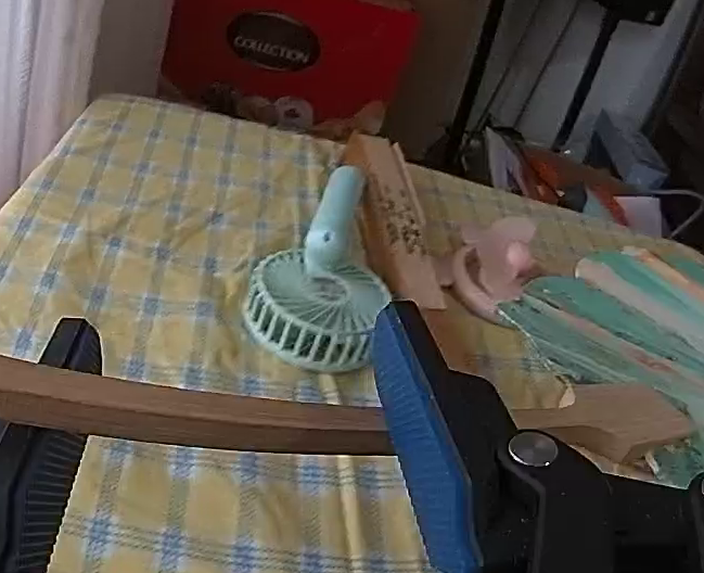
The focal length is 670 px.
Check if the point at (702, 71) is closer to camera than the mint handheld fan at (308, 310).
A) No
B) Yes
A

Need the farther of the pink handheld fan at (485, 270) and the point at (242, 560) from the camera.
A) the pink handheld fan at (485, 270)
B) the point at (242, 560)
A

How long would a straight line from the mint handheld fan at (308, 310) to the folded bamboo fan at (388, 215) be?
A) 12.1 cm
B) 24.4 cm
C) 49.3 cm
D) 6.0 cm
A

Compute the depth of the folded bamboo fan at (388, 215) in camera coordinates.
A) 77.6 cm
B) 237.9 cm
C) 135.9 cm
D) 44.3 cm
D

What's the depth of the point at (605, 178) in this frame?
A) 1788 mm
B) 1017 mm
B

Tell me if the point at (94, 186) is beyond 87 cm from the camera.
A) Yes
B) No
B

